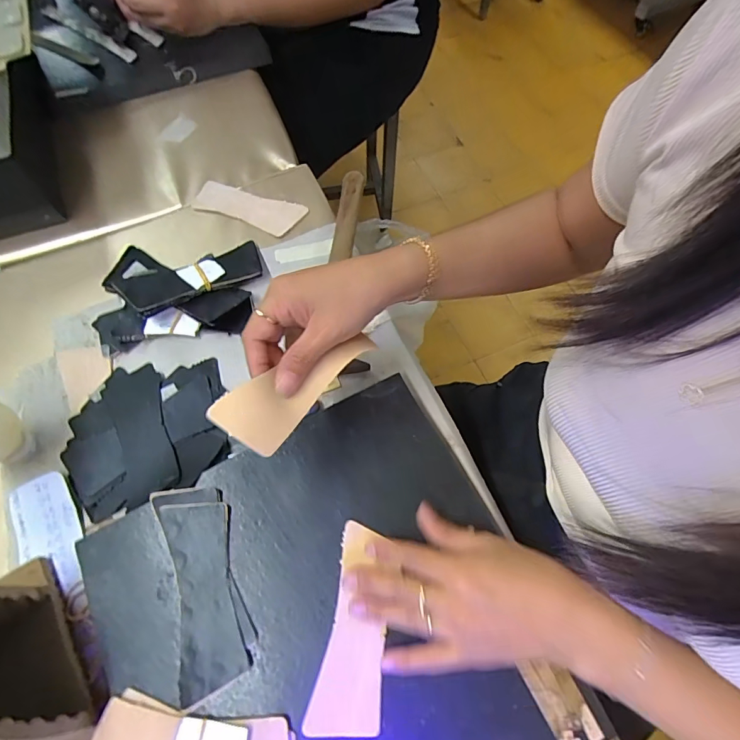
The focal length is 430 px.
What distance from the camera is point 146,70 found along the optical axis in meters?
0.589

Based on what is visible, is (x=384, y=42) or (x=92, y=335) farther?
(x=384, y=42)

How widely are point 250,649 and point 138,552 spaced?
0.117 meters

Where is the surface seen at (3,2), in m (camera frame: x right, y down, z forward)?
(-0.391, -0.392, 0.464)

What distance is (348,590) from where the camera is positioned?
1.064ft

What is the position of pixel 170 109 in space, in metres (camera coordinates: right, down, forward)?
(-0.270, -0.351, 0.587)

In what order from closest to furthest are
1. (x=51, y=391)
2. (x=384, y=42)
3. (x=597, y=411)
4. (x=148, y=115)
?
(x=597, y=411) → (x=51, y=391) → (x=148, y=115) → (x=384, y=42)

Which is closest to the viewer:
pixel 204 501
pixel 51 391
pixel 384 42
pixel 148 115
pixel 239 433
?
pixel 239 433

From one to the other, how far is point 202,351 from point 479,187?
55.21 inches

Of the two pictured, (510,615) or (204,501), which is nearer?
(510,615)

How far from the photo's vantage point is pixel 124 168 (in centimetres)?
53.9

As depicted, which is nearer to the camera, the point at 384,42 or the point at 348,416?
the point at 348,416

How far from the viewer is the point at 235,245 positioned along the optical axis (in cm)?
49.4

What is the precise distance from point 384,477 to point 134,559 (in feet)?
0.683

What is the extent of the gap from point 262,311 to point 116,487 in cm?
22.3

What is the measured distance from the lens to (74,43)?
2.013 feet

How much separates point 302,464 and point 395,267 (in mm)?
184

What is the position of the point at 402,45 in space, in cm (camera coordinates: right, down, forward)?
(6.1, -61.4, 82.2)

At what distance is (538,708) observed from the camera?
0.308 m

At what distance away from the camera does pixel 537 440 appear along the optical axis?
0.423 m

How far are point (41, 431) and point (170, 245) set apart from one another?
23.4cm

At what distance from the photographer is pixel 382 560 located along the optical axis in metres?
0.331

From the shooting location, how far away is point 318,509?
359mm
